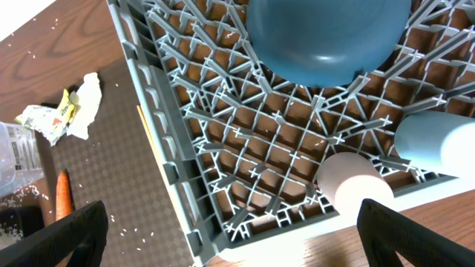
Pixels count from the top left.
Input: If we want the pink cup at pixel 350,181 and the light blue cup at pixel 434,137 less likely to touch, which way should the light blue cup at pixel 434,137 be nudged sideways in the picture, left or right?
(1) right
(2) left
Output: (1)
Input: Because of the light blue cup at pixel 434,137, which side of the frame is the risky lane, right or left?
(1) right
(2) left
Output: (1)
